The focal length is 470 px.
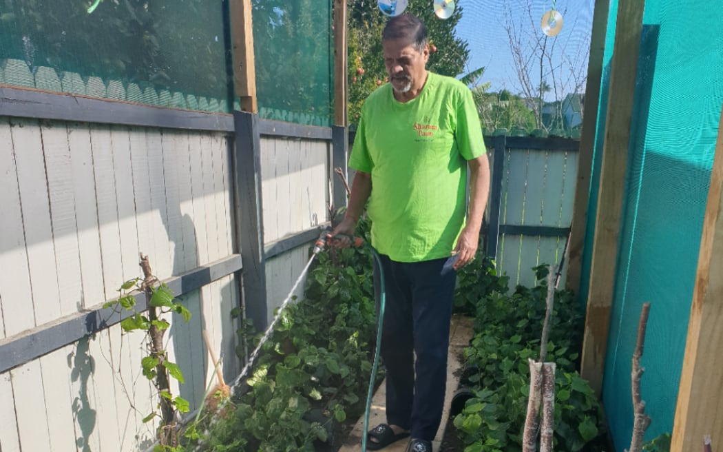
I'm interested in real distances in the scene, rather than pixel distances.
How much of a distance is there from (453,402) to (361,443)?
22.8 inches

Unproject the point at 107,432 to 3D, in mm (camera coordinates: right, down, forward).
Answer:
(-1003, 815, 1848)

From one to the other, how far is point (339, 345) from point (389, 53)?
6.29 ft

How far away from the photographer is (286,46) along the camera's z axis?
3168 mm

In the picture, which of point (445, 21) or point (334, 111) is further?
point (445, 21)

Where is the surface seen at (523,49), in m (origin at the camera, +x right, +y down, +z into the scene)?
(2.72, -2.96, 7.84)

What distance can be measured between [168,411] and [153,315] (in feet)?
1.48

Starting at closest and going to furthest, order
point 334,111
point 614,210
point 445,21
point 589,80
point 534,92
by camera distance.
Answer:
point 614,210, point 589,80, point 334,111, point 534,92, point 445,21

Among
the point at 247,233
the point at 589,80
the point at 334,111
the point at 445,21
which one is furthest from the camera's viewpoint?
the point at 445,21

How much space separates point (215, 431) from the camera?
2174 millimetres

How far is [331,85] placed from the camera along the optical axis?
13.0 ft

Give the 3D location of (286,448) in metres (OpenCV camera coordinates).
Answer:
(-0.35, 1.02, 2.14)

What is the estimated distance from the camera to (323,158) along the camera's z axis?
3855 mm

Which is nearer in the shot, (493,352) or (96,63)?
(96,63)

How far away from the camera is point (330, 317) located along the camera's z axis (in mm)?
3326

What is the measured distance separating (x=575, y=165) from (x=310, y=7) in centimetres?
258

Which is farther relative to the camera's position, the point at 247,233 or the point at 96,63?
the point at 247,233

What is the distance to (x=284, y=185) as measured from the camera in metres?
3.18

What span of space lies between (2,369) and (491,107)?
29.9 feet

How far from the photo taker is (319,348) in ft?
9.19

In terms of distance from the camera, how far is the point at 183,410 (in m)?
1.92

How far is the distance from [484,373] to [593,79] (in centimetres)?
211

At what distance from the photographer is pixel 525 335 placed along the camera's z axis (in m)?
3.17
